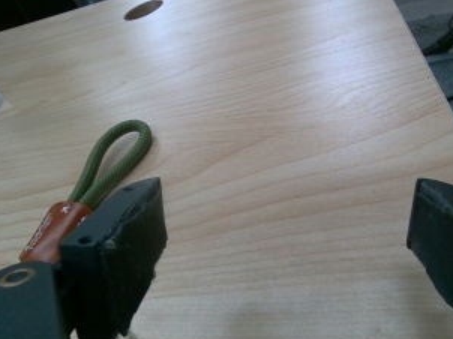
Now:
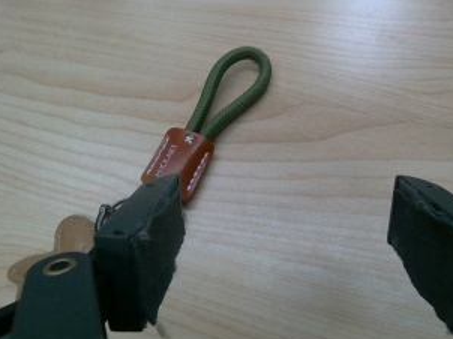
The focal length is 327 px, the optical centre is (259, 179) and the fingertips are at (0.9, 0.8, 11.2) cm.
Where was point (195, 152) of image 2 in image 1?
[71, 218]
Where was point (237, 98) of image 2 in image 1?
[117, 163]
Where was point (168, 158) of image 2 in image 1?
[43, 230]
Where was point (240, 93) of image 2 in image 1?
[121, 158]
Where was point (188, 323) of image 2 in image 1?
out of view
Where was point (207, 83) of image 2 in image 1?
[89, 158]
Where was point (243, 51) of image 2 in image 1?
[124, 125]
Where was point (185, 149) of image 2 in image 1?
[60, 218]
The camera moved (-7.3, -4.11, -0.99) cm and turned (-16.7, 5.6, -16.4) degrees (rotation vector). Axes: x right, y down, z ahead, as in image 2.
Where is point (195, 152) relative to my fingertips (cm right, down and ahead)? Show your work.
In image 1: (71, 218)
Lens distortion: small
With the camera's turn undone = (71, 218) rotated by (16.7, -5.6, 16.4) degrees = (29, 57)
Parallax in x = 29 - 195 = -166 px
Pixels from centre = 29 - 259 = -230 px
Depth = (focal length * move right - pixels from centre * move ahead) / parallax = (327 * (-7.3) - (-230) * (-0.99)) / (-166) = (-2387.1 - 227.7) / (-166) = -2614.8 / (-166) = 15.8 cm
Right of the camera = (x - centre x) * depth / focal length = (195 - 259) * 15.8 / 327 = -3.1 cm
Down from the camera = (y - centre y) * depth / focal length = (152 - 179) * 15.8 / 327 = -1.3 cm
From the fingertips = (right, down, depth) - fingertips = (-3.1, -1.3, 15.8) - (0.9, 0.8, 11.2) = (-4.0, -2.1, 4.6) cm
Would closing now pinch that exact spot? no
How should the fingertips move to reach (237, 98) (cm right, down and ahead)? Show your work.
In image 1: (117, 163)
Lens distortion: small
With the camera's turn undone = (117, 163) rotated by (16.7, -5.6, 16.4) degrees = (90, 10)
Parallax in x = 90 - 237 = -147 px
Pixels from centre = 90 - 259 = -169 px
Depth = (focal length * move right - pixels from centre * move ahead) / parallax = (327 * (-7.3) - (-169) * (-0.99)) / (-147) = (-2387.1 - 167.31) / (-147) = -2554.41 / (-147) = 17.4 cm
Right of the camera = (x - centre x) * depth / focal length = (237 - 259) * 17.4 / 327 = -1.2 cm
Down from the camera = (y - centre y) * depth / focal length = (98 - 179) * 17.4 / 327 = -4.3 cm
From the fingertips = (right, down, depth) - fingertips = (-1.2, -4.3, 17.4) - (0.9, 0.8, 11.2) = (-2.1, -5.1, 6.2) cm
Would closing now pinch that exact spot? no
